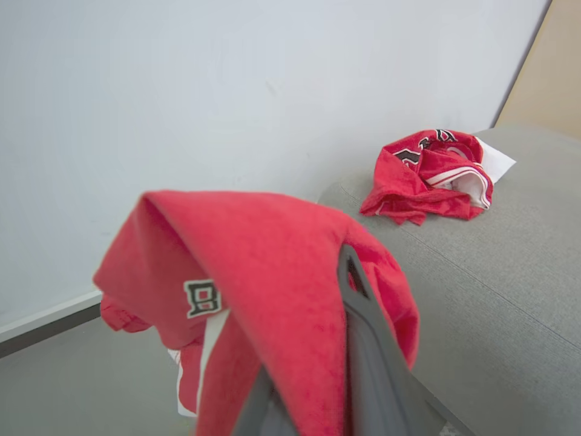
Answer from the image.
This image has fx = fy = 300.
Could you check which is nearer to the camera, the surface at [32, 241] or the surface at [503, 71]?
(1) the surface at [32, 241] (2) the surface at [503, 71]
-> (1)
Find the depth of the surface at [515, 313].
(1) 23.4 inches (2) 7.9 inches (3) 13.6 inches
-> (3)
Guess how far the surface at [558, 353] is from the lens.
(1) 4.6 inches (2) 12.3 inches (3) 2.8 inches (4) 7.5 inches
-> (2)
Taking depth into account, what's the distance between the surface at [515, 313] and the surface at [503, 71]?
(1) 97.7 inches (2) 53.6 inches
-> (2)
So how far away from us is the surface at [157, 66] in this picture?
(1) 19.4 inches (2) 36.5 inches
-> (1)
